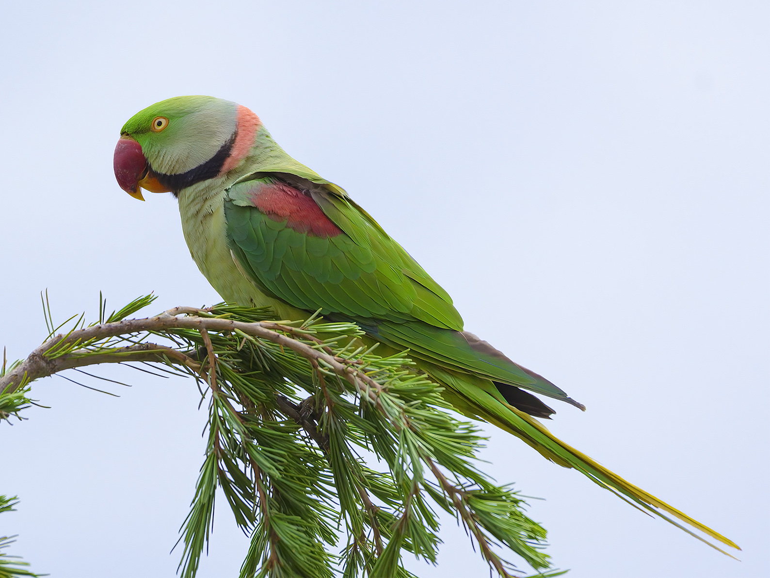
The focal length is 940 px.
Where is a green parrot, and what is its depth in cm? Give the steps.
Position in the image: (330, 266)
Endpoints: (133, 119), (736, 548)
Span in the image = sqrt((736 - 133)^2 + (548 - 119)^2) = 740 px
True span ≈ 51.0 cm
Depth = focal length * true span / span in the image = 940 * 51.0 / 740 = 64.8 cm
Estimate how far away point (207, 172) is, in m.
0.710
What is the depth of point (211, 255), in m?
0.674
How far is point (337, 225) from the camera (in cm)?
65.4
